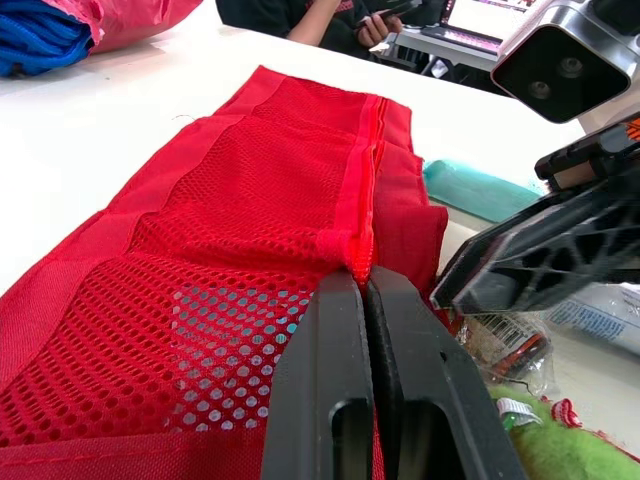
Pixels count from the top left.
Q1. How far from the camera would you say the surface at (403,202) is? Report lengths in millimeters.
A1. 202 mm

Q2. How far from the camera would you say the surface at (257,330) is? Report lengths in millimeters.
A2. 100 mm

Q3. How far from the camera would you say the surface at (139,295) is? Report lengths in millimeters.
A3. 113 mm

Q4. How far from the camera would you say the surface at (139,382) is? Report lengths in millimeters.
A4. 93 mm

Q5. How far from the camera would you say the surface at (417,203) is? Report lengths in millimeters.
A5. 212 mm

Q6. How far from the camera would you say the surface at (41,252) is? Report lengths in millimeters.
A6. 160 mm

